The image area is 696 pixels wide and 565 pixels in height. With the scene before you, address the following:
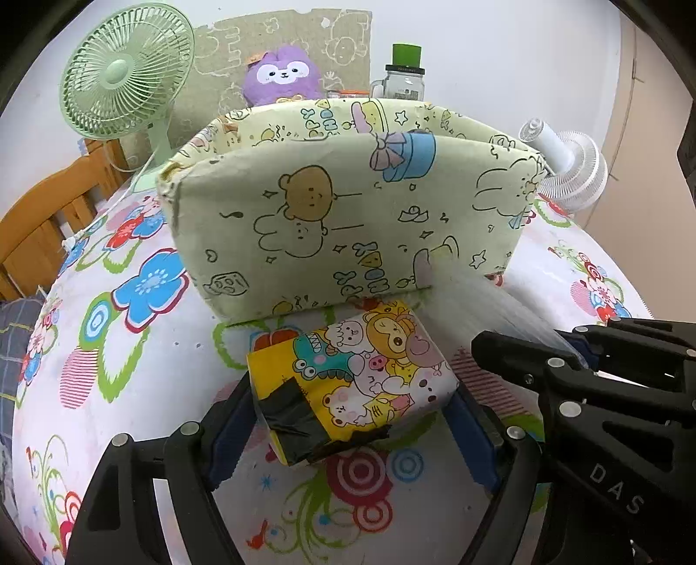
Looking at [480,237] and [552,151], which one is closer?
[480,237]

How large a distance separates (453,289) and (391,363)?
71 millimetres

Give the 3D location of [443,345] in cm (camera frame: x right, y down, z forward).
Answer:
(5.2, 2.3, 14.3)

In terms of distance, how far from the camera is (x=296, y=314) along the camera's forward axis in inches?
6.07

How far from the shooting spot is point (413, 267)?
0.141 metres

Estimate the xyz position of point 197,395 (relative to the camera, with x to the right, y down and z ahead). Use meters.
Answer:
(-0.083, 0.049, 0.122)

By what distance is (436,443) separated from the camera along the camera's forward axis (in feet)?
0.364

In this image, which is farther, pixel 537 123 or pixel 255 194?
pixel 537 123

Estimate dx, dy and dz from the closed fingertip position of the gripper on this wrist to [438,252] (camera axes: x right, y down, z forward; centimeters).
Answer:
(4.7, -6.2, 0.5)

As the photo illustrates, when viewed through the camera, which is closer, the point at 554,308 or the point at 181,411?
the point at 181,411

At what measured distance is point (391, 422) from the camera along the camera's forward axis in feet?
0.291

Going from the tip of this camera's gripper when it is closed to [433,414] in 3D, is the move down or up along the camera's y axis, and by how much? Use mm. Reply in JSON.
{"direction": "down", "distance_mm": 20}

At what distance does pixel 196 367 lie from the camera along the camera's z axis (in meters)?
0.132

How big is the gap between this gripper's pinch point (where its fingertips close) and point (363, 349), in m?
0.030

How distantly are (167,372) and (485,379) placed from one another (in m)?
0.183

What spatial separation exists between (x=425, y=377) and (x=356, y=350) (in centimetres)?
2.9

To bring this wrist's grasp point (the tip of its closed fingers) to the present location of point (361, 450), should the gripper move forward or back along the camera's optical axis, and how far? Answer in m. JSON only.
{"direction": "back", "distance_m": 0.021}

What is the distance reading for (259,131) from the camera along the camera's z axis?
18.1 cm

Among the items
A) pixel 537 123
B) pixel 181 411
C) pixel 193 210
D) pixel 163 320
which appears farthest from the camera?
pixel 537 123

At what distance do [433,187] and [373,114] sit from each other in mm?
151

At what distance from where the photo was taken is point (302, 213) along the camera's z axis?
97 millimetres

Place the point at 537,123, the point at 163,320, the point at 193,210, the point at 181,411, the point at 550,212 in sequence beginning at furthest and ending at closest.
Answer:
the point at 537,123 → the point at 550,212 → the point at 163,320 → the point at 181,411 → the point at 193,210

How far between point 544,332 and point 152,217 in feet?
1.241

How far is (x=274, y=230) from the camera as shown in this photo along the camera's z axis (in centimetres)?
10.0

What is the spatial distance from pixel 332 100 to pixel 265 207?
0.165m

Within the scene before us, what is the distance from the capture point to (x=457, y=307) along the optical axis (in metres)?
0.147

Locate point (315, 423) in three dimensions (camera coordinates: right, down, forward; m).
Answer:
(-0.012, 0.042, 0.087)
